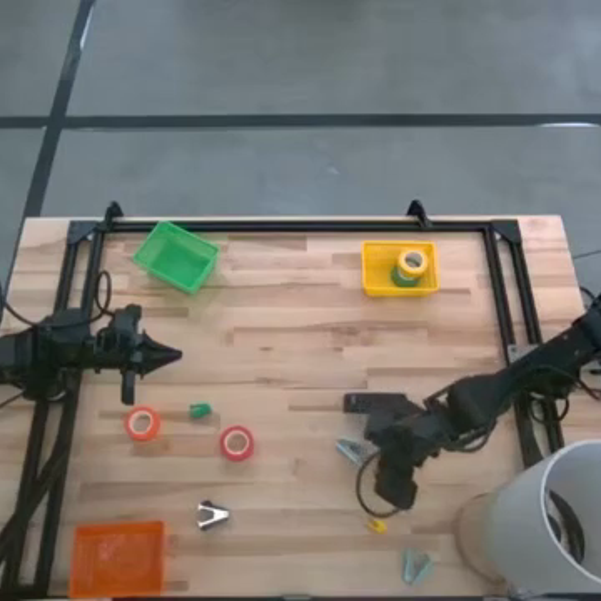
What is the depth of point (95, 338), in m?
0.90
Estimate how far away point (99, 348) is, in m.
0.88
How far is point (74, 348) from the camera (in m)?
0.83
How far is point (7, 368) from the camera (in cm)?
83.7
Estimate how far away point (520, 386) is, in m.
0.70
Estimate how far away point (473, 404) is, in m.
0.73
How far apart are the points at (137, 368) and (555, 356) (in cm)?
63.6
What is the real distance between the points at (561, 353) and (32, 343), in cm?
78.4
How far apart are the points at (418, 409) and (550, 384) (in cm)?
21.9
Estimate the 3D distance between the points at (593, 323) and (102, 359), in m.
0.73
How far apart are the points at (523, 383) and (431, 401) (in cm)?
12.7
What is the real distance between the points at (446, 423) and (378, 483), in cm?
15.2
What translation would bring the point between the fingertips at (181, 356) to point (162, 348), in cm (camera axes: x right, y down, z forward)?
-3.0, -1.6, -1.2
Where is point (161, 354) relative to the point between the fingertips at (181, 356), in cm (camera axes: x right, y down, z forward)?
-3.1, -0.5, -2.4
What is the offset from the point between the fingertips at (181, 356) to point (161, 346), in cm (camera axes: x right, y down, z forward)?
-3.3, -1.9, -1.1
